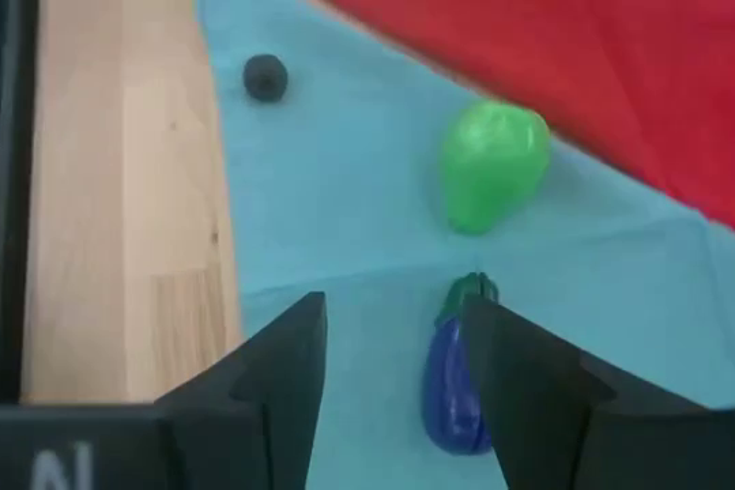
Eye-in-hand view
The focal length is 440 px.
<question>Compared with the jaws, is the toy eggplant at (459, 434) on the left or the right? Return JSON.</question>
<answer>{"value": "right"}</answer>
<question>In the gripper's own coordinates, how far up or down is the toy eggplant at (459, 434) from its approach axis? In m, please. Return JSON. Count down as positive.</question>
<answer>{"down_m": 0.074}</answer>
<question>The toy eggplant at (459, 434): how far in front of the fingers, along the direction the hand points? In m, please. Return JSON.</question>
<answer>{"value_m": 0.037}</answer>
